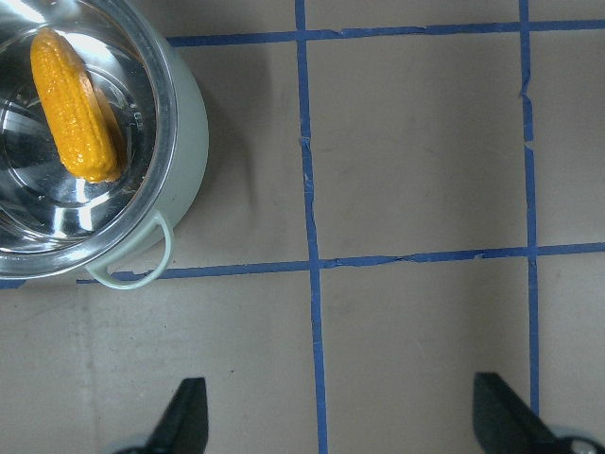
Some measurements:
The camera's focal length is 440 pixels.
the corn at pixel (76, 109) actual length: 13.8 cm
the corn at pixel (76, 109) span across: 5.6 cm
